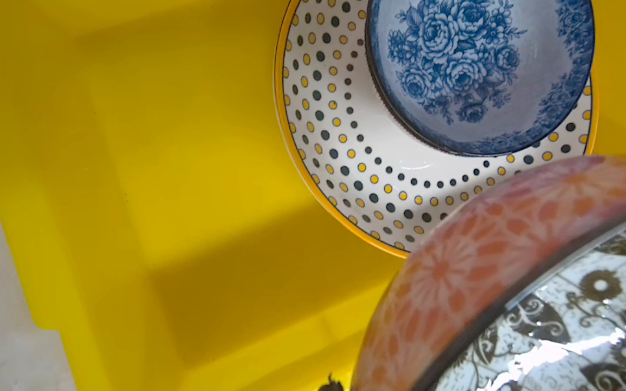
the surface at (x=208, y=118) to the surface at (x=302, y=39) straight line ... 0.081 m
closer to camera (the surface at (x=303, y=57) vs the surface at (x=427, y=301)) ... The surface at (x=427, y=301)
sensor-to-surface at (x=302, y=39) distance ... 0.261 m
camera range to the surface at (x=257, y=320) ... 0.296 m
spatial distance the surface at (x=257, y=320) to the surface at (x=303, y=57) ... 0.161 m
